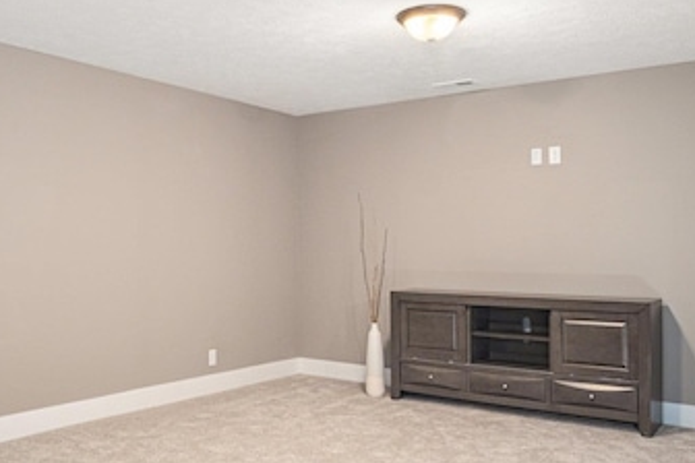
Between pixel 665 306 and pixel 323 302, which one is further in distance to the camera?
pixel 323 302

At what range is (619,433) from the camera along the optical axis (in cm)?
455

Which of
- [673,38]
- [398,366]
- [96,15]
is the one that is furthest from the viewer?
[398,366]

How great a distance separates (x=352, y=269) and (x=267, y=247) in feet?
2.35

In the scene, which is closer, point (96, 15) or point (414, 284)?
point (96, 15)

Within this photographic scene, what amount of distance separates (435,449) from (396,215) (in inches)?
90.8

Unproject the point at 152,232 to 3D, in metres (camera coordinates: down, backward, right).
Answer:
(0.01, -5.07, -1.34)

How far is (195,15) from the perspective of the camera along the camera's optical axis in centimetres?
373

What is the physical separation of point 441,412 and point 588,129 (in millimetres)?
2103

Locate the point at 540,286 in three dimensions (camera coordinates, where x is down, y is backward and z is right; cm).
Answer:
(38, -538, 131)

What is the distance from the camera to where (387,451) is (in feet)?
13.2

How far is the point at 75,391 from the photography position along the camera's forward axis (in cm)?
448

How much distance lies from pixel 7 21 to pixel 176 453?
7.87 ft

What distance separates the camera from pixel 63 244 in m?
4.45

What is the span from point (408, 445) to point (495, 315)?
4.81ft

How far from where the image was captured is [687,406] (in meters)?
4.83

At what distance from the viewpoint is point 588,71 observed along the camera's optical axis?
5150mm

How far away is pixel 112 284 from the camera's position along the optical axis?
4.77m

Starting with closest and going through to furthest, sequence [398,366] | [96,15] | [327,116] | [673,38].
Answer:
1. [96,15]
2. [673,38]
3. [398,366]
4. [327,116]

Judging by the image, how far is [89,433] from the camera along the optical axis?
167 inches

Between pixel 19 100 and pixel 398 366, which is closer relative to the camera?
pixel 19 100

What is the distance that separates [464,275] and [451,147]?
0.95 metres

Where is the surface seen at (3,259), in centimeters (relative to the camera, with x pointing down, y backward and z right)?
(16, -410, -196)
